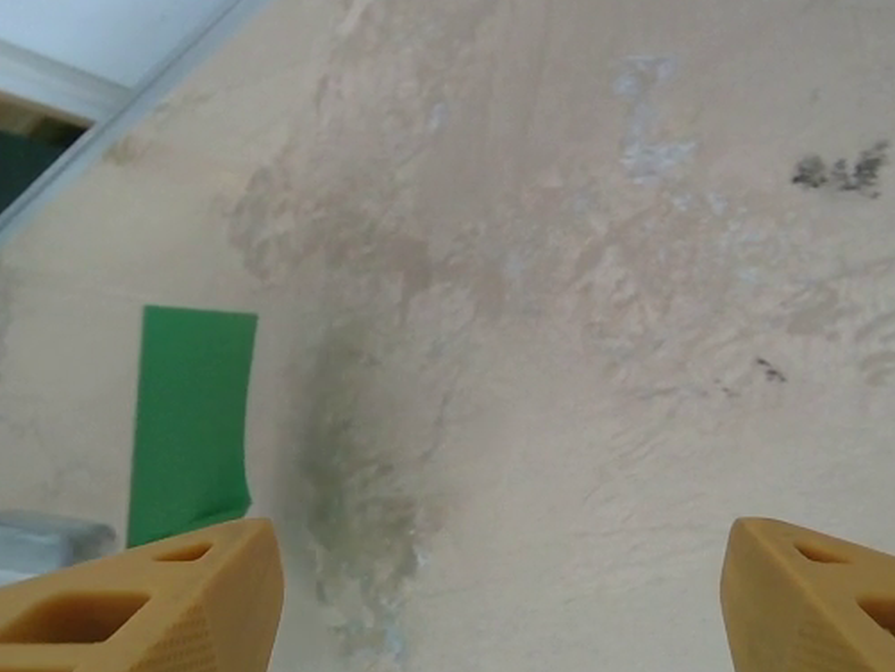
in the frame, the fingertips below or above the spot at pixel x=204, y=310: below
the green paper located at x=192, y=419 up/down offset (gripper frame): down by 121 mm
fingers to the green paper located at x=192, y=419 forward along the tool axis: 191 mm
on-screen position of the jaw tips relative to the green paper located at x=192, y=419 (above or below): below
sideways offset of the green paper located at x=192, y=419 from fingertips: left by 143 mm
